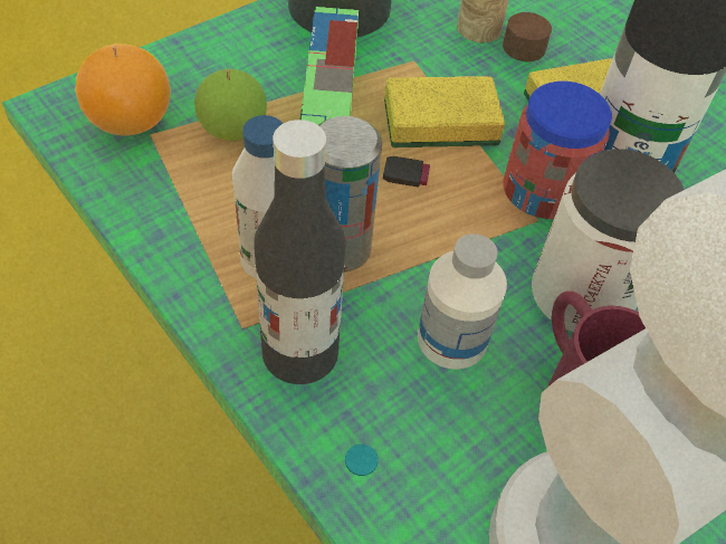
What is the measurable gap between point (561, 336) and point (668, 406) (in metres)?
0.29

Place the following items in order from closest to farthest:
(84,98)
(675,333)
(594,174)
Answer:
(675,333) < (594,174) < (84,98)

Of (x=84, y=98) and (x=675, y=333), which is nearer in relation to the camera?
(x=675, y=333)

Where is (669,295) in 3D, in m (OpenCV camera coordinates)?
(0.114, 0.009, 0.314)

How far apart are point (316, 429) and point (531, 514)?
0.17 meters

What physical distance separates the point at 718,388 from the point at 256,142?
14.58 inches

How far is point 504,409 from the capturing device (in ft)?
2.11

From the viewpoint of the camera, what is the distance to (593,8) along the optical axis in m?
0.95

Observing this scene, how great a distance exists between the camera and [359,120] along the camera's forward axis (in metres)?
0.63

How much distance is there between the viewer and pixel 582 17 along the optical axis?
942 mm

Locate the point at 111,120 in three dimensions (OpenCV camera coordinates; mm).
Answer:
(-222, -134, 745)

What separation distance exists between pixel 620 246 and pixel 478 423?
0.17m

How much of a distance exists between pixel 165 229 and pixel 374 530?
1.034 ft

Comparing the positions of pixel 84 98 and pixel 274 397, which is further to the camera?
pixel 84 98

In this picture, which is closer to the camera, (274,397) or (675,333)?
(675,333)

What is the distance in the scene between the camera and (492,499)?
59.8 cm

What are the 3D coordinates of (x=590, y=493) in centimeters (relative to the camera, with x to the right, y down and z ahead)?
(11.5, 11.2, 42.7)

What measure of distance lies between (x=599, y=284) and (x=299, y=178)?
26.4cm

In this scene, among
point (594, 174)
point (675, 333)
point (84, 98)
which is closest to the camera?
point (675, 333)

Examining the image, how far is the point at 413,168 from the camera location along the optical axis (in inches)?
30.51

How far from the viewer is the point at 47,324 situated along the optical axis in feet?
4.91

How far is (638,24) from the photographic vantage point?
0.65 meters

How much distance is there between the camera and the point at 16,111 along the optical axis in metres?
0.80
